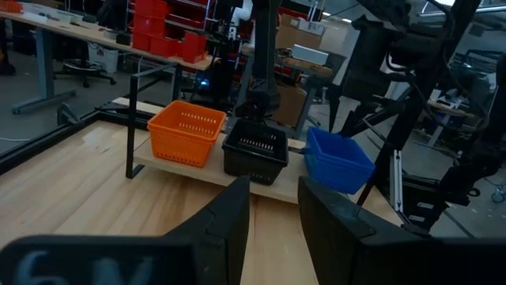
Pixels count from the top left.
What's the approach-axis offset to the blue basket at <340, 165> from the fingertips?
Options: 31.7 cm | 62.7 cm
31.7 cm
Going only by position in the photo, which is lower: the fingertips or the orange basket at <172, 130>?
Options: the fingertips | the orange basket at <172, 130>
the fingertips
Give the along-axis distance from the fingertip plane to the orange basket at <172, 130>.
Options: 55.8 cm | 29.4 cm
29.4 cm
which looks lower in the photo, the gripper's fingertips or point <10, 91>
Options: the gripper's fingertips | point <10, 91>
the gripper's fingertips
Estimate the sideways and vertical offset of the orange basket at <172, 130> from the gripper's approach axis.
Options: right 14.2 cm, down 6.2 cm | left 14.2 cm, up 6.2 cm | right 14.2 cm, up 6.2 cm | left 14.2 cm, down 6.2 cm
left 14.2 cm, down 6.2 cm
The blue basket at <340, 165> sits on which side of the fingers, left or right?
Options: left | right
right
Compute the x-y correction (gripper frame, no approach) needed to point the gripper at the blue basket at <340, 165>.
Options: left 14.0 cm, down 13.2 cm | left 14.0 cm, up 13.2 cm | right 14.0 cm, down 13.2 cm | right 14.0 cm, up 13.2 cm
right 14.0 cm, down 13.2 cm
